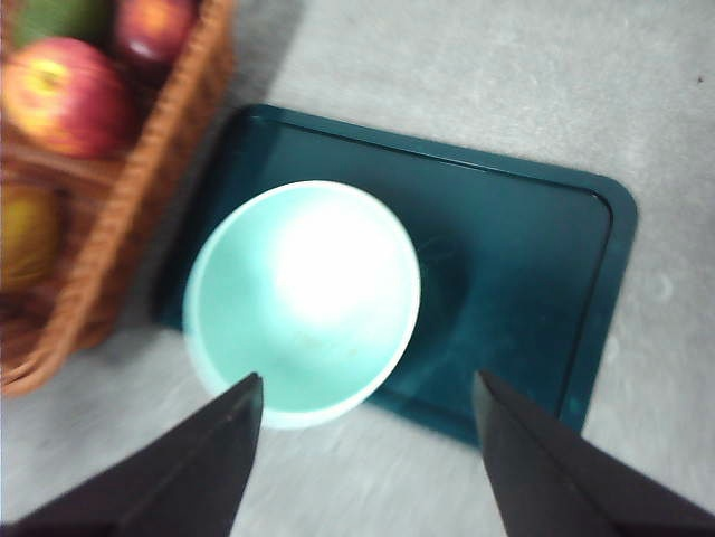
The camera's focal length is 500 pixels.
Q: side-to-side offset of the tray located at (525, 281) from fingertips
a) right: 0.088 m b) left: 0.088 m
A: a)
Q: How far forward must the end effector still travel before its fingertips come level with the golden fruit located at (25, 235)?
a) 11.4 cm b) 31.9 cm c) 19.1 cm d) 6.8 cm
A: c)
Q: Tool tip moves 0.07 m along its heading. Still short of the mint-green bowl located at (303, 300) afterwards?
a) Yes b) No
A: a)
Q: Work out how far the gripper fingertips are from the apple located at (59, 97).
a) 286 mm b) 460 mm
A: a)
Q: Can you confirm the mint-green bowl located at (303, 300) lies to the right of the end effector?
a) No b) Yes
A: a)
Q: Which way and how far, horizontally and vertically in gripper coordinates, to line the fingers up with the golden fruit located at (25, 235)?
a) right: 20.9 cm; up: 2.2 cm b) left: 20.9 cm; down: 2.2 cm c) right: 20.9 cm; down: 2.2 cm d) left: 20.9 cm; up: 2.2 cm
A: b)
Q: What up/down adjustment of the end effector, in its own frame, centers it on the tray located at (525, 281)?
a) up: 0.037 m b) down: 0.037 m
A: b)
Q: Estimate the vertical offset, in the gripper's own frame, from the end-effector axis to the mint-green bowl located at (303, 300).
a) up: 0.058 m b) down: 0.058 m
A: b)
